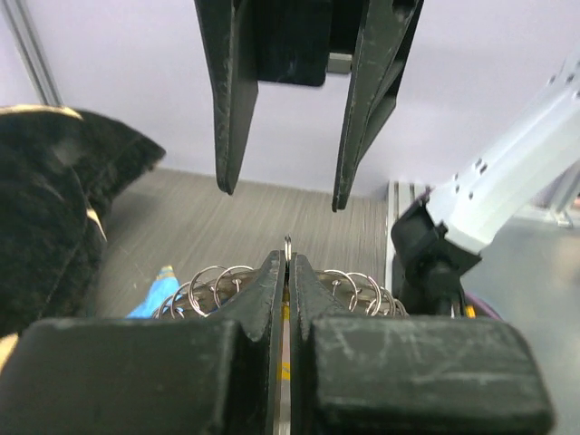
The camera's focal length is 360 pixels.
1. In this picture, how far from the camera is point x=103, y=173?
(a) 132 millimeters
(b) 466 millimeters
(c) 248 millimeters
(b) 466 millimeters
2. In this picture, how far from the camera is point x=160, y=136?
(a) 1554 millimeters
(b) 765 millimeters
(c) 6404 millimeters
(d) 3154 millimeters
(b) 765 millimeters
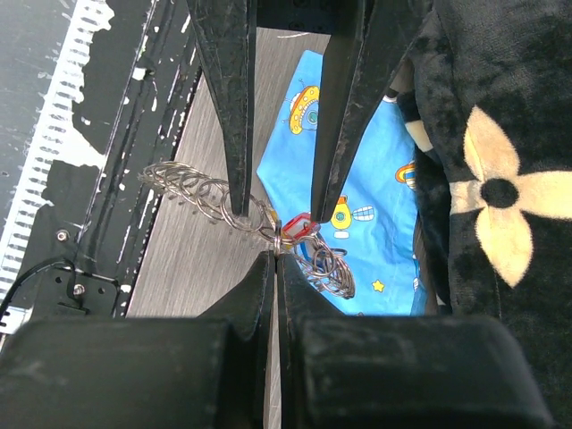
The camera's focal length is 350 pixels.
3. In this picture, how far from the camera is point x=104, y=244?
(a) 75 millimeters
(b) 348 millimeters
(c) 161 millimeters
(b) 348 millimeters
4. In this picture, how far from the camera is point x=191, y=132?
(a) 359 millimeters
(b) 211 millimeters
(a) 359 millimeters
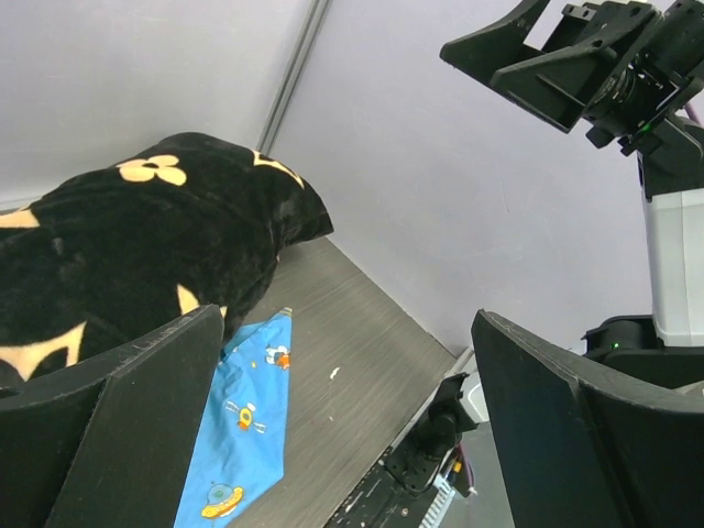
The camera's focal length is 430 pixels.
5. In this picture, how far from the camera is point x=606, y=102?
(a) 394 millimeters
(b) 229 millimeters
(a) 394 millimeters
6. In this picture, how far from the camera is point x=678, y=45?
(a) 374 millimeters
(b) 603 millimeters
(a) 374 millimeters
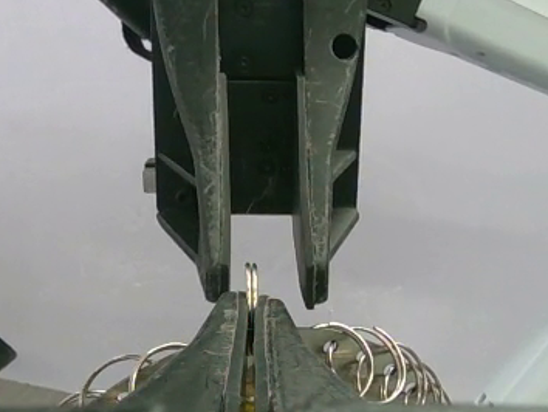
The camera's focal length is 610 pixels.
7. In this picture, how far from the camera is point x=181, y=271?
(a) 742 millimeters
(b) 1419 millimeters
(a) 742 millimeters
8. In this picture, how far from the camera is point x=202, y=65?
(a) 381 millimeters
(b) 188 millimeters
(b) 188 millimeters
